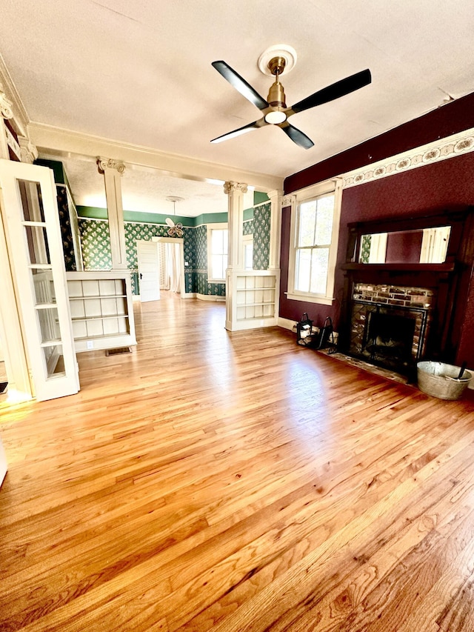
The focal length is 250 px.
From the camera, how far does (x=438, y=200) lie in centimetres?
276

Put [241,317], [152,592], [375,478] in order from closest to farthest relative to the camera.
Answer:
[152,592] < [375,478] < [241,317]

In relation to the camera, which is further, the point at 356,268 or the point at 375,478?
the point at 356,268

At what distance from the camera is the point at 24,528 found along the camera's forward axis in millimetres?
1250

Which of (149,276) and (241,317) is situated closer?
(241,317)

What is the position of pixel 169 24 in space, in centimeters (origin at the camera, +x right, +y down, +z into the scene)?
(-48, -210, 181)

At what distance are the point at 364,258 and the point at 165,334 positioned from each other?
3581 mm

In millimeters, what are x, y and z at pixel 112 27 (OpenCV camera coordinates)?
(-910, -2113, 1835)

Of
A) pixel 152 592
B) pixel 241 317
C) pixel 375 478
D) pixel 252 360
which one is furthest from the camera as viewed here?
pixel 241 317

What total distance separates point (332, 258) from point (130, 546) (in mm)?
4074

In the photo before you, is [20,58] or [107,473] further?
[20,58]

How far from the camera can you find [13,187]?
2.05 meters

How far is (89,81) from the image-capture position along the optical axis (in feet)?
7.75

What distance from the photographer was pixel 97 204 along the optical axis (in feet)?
25.4

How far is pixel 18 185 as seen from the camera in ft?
7.06

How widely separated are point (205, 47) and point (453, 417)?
12.2 feet

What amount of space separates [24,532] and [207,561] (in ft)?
3.04

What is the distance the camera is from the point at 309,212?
451 centimetres

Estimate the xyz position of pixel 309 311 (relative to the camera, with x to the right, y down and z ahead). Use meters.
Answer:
(1.34, -0.08, 4.64)

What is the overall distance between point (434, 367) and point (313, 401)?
4.90ft

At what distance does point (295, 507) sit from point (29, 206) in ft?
12.0

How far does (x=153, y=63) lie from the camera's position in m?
2.14

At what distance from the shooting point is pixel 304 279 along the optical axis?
4.75m
